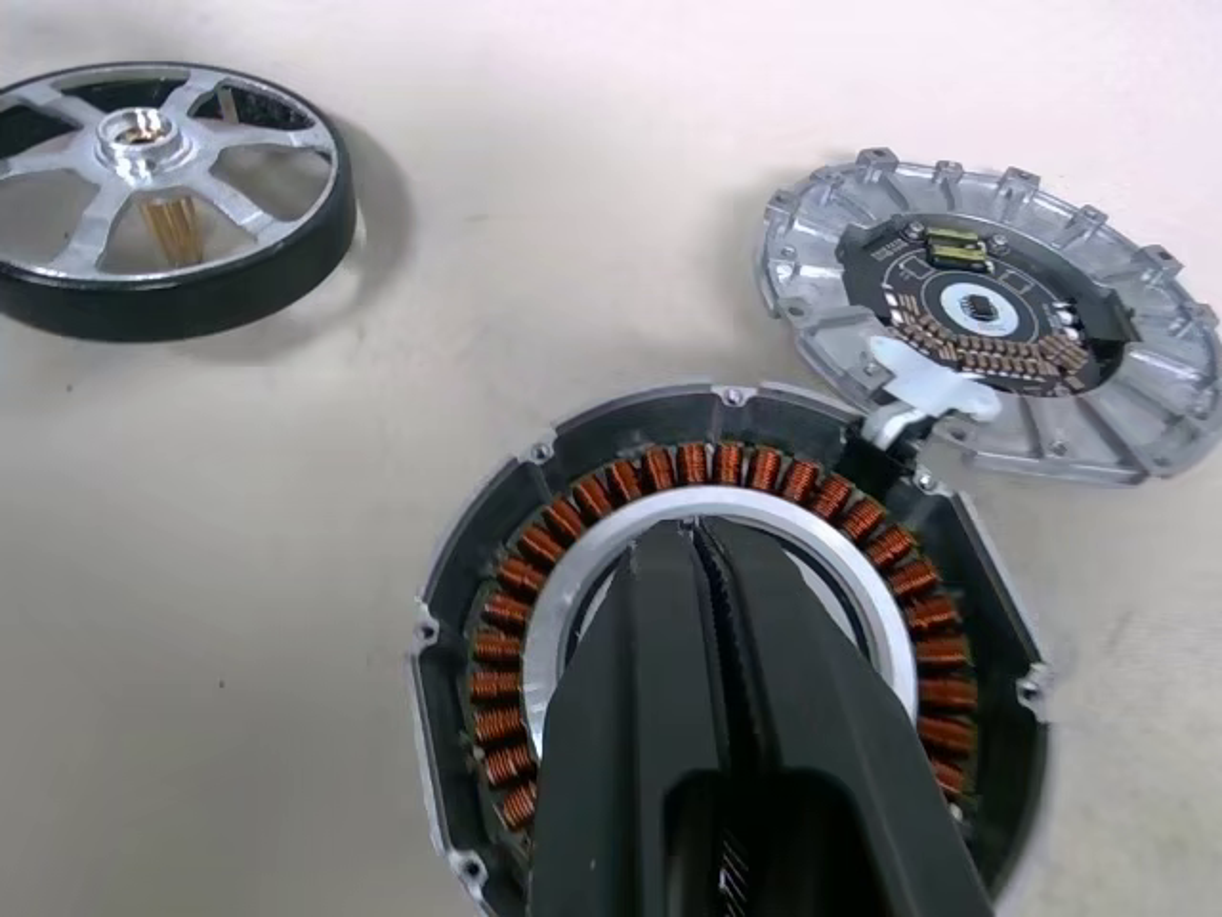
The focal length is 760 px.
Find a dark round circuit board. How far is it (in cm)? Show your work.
Position in the image: (986, 300)
Edge pixels: (845, 238), (1118, 362)
Span in pixels = sqrt((1118 - 845)^2 + (362 - 238)^2) = 300 px
Real span: about 5.9 cm
Distance = focal length * real span / span in pixels = 760 * 5.9 / 300 = 14.9 cm
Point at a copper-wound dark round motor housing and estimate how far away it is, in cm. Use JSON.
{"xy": [892, 553], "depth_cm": 12.2}
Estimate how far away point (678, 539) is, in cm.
9.0
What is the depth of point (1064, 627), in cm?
13.6
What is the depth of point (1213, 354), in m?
0.14
